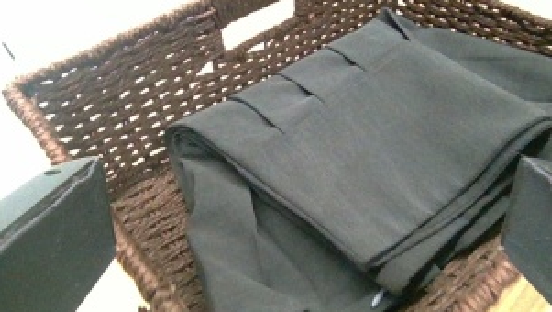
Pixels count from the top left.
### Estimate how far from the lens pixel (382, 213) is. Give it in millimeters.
249

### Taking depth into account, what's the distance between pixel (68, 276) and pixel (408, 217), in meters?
0.213

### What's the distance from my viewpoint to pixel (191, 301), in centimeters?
26.1

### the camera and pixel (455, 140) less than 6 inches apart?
no

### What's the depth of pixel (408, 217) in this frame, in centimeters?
24.9

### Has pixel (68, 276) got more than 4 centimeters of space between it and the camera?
yes

